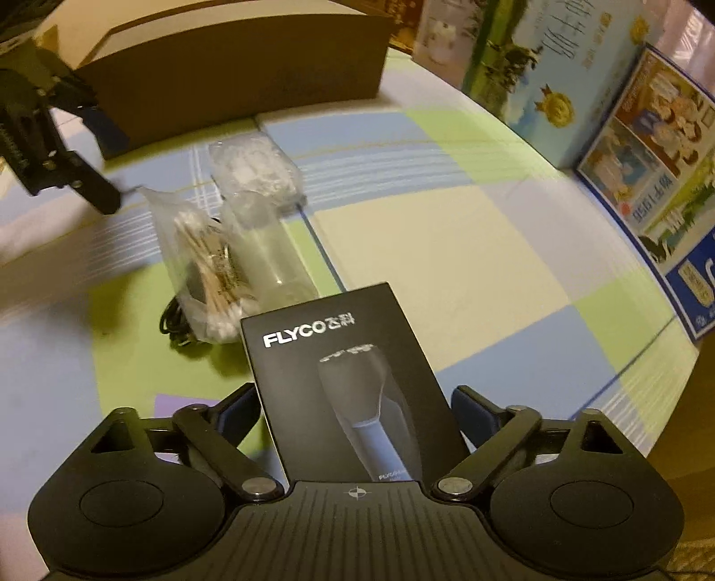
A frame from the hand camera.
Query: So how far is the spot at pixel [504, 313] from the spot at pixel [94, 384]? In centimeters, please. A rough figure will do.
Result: 26 cm
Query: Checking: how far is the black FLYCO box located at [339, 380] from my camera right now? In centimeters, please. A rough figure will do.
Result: 11 cm
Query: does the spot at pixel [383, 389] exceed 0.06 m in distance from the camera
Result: yep
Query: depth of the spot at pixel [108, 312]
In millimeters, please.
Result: 167 mm
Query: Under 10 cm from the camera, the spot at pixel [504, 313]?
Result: nope
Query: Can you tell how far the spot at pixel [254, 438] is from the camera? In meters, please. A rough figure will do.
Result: 0.15 m
